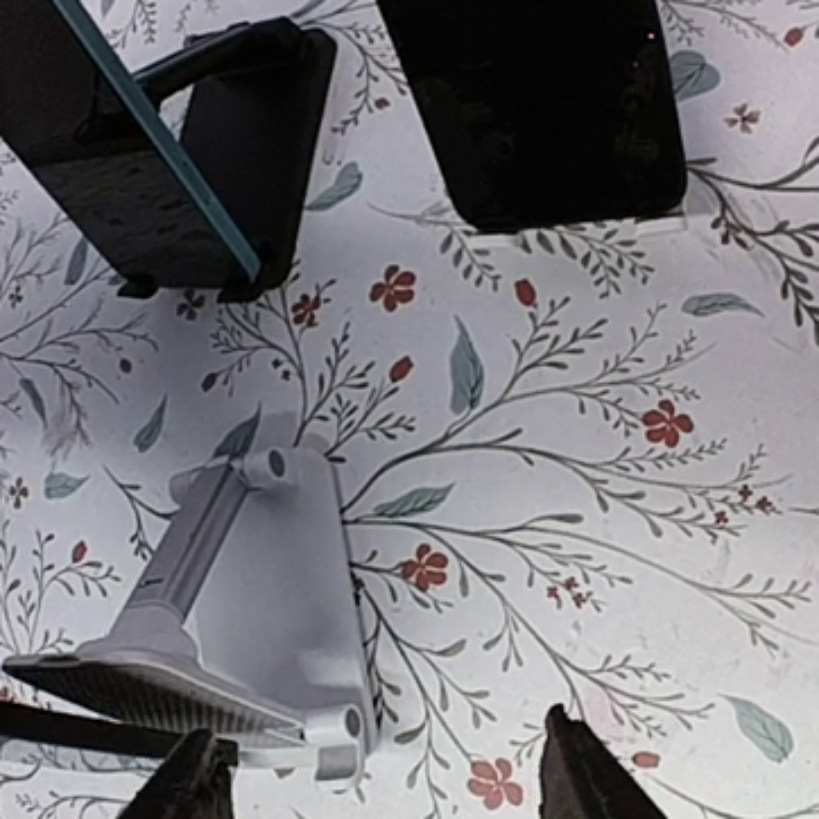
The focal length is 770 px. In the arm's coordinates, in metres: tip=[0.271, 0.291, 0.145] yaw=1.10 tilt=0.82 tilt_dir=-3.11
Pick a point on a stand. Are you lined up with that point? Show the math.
Stand: at (254, 596)
Where the gripper would land if it went straight down: (599, 646)
Gap right in the image ≈ -0.118 m
Gap up in the image ≈ 0.017 m
Image right, in the arm's axes = (cos(yaw), sin(yaw)) = (cos(1.10), sin(1.10)) = (0.454, 0.891)
Image up, in the arm's axes = (-sin(yaw), cos(yaw)) = (-0.891, 0.454)
Move = gap right × image right + gap up × image up = -0.118 × (0.454, 0.891) + 0.017 × (-0.891, 0.454) = (-0.069, -0.097) m
Target = tip + move = (0.271, 0.291) + (-0.069, -0.097) = (0.202, 0.194) m
Distance to move = √((-0.069)² + (-0.097)²) = 0.119 m
Lined up (within 0.02 m)? 0.119 ≥ 0.02, so no
